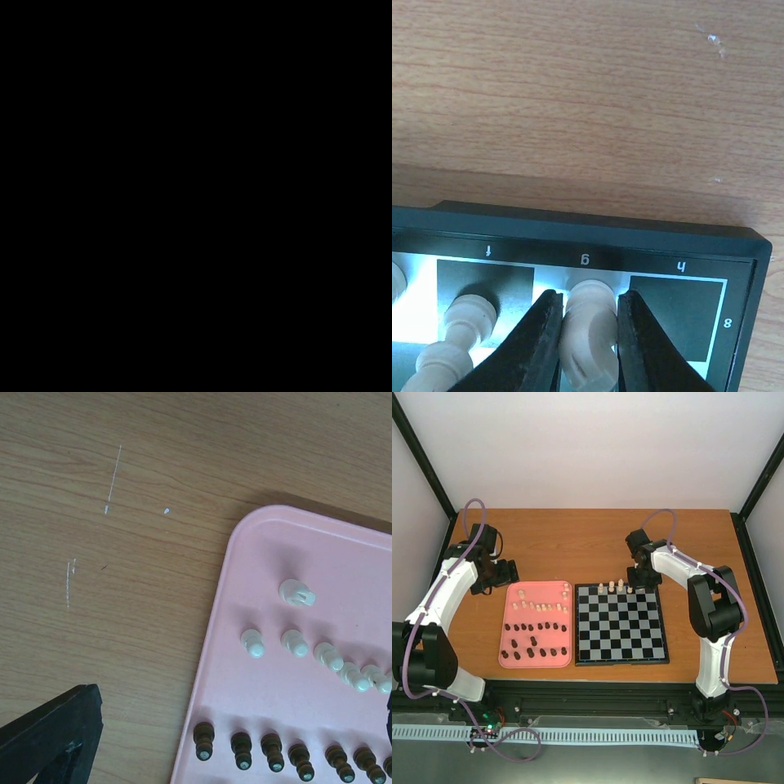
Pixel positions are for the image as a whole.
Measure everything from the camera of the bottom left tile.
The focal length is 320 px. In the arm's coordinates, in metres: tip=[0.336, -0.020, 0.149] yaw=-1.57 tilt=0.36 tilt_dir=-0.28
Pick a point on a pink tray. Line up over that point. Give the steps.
Pink tray: at (376, 580)
Where the gripper would land: (225, 622)
Offset right in the image ≈ 0.112 m
Offset up in the image ≈ 0.030 m
Image right, in the arm's axes = (cos(yaw), sin(yaw)) = (cos(-1.57), sin(-1.57)) = (0.001, -1.000)
Image up, in the arm's axes = (-sin(yaw), cos(yaw)) = (1.000, 0.001)
Move = offset right × image right + offset up × image up = 0.112 × (0.001, -1.000) + 0.030 × (1.000, 0.001) = (0.030, -0.112) m
Target = tip + move = (0.336, -0.020) + (0.030, -0.112) = (0.366, -0.132) m
Length of the move = √(0.030² + (-0.112)²) = 0.116 m
Lined up to begin with (within 0.02 m)? 0.116 ≥ 0.02, so no
